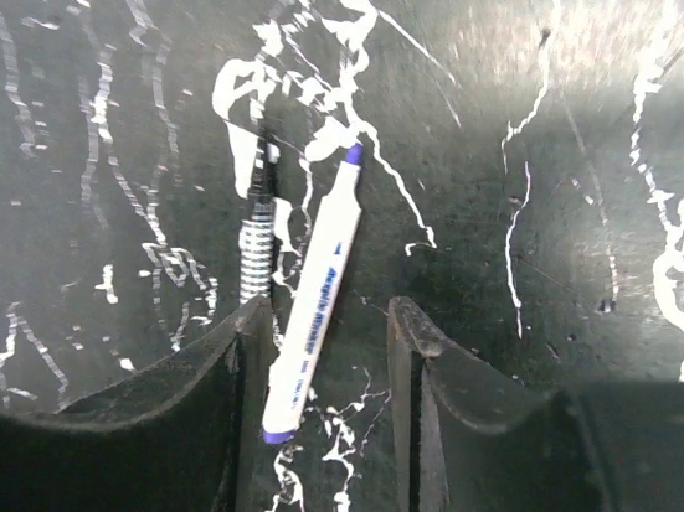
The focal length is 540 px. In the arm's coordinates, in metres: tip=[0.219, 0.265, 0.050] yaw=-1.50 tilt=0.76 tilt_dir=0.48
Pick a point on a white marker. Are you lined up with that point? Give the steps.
White marker: pixel (317, 291)
Where the gripper would land if it went straight down: (367, 280)
Gap right in the image ≈ -0.013 m
Gap up in the image ≈ -0.003 m
Image right, in the arm's axes = (cos(yaw), sin(yaw)) = (cos(-1.50), sin(-1.50)) = (0.071, -0.997)
Image up, in the arm's axes = (-sin(yaw), cos(yaw)) = (0.997, 0.071)
Move = gap right × image right + gap up × image up = -0.013 × (0.071, -0.997) + (-0.003) × (0.997, 0.071) = (-0.004, 0.013) m
Goal = tip + move = (0.219, 0.265) + (-0.004, 0.013) = (0.215, 0.278) m
Distance to move = √((-0.004)² + 0.013²) = 0.014 m
Lined up (within 0.02 m)? 0.014 < 0.02, so yes
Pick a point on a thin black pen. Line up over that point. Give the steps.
Thin black pen: pixel (256, 247)
Where the gripper would land if it went straight down: (367, 280)
Gap right in the image ≈ -0.036 m
Gap up in the image ≈ 0.011 m
Image right, in the arm's axes = (cos(yaw), sin(yaw)) = (cos(-1.50), sin(-1.50)) = (0.071, -0.997)
Image up, in the arm's axes = (-sin(yaw), cos(yaw)) = (0.997, 0.071)
Move = gap right × image right + gap up × image up = -0.036 × (0.071, -0.997) + 0.011 × (0.997, 0.071) = (0.008, 0.037) m
Goal = tip + move = (0.219, 0.265) + (0.008, 0.037) = (0.227, 0.302) m
Distance to move = √(0.008² + 0.037²) = 0.038 m
Lined up already (within 0.02 m)? 0.038 ≥ 0.02, so no
